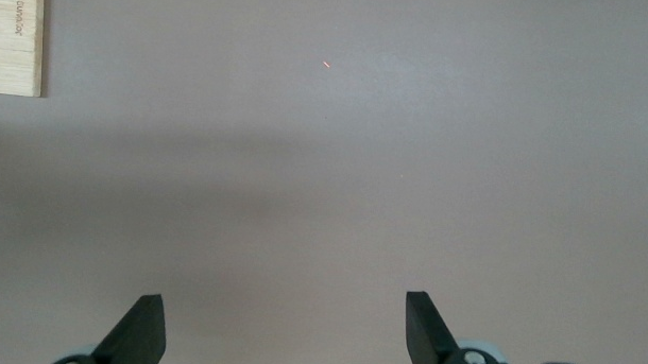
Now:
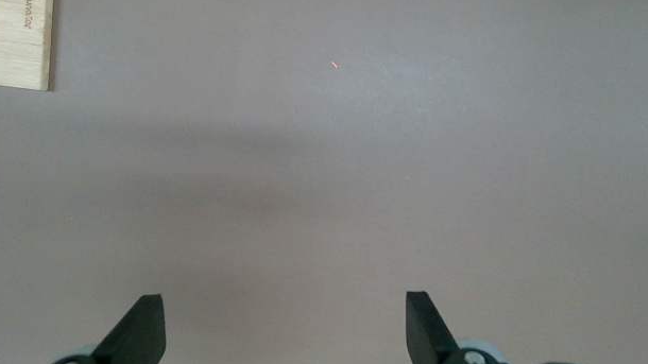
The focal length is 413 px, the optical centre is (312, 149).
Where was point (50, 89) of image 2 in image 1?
[43, 95]
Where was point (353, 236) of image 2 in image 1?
[349, 235]
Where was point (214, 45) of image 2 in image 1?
[205, 47]
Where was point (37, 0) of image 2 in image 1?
[28, 6]
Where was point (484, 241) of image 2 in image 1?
[481, 237]
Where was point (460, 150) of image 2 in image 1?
[454, 147]
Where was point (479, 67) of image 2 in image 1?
[471, 63]
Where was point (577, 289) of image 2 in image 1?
[574, 283]
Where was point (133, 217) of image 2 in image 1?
[129, 221]
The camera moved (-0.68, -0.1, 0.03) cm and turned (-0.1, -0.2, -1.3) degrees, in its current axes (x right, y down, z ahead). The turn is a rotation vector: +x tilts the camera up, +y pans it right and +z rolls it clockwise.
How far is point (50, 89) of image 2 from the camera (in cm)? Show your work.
In image 1: (43, 95)
Lens distortion: small
Without the rotation = (43, 95) rotated by (0.1, 0.2, 1.3) degrees = (46, 88)
Parallax in x = 46 - 50 = -4 px, too small to triangulate
Depth ≈ 59.4 cm
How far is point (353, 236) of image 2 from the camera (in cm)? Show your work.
In image 1: (349, 235)
Lens distortion: small
Without the rotation = (349, 235) rotated by (0.1, 0.2, 1.3) degrees = (348, 235)
Parallax in x = 348 - 353 = -5 px, too small to triangulate
Depth ≈ 60.7 cm
